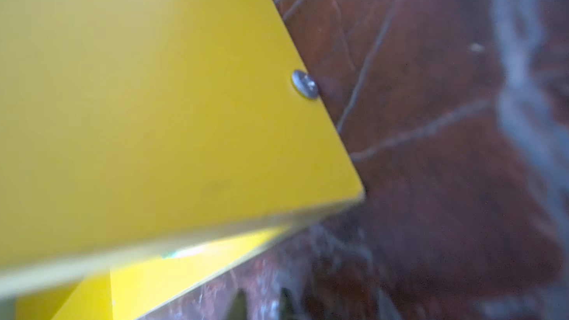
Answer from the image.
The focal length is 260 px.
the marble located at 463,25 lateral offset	43 millimetres right
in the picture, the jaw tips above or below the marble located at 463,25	below
